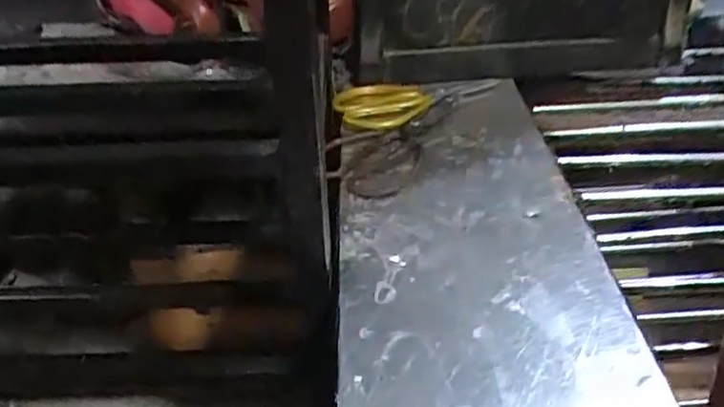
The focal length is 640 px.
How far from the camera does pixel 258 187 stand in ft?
1.578

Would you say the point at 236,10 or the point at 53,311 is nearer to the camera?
the point at 53,311

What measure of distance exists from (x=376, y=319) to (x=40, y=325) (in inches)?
15.96

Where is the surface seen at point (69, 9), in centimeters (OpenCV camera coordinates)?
(-47.4, -31.5, 103.3)

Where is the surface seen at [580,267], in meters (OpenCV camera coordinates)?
(0.170, 0.049, 0.497)

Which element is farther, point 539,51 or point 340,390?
point 539,51

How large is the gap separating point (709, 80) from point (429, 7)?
1.284ft

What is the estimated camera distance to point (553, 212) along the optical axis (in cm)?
55.8

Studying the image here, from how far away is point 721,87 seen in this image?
81.1 centimetres

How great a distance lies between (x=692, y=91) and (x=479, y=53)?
0.287 metres

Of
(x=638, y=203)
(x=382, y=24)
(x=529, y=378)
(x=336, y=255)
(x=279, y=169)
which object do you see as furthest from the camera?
(x=382, y=24)

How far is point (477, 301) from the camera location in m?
0.473

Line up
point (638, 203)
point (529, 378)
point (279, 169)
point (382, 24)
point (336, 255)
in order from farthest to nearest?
point (382, 24), point (638, 203), point (336, 255), point (279, 169), point (529, 378)

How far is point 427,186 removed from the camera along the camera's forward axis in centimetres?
60.0

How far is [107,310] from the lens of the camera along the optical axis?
0.658 meters

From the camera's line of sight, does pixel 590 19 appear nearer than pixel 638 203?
No

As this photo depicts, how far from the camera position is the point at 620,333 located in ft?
1.452

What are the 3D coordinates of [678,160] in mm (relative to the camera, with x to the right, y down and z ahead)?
(323, -43, 651)

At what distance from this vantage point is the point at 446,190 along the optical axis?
595mm

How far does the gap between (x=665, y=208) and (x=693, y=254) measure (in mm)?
64

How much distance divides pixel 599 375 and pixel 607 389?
1.2 centimetres

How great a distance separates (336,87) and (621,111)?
355mm

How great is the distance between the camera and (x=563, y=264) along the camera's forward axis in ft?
1.646
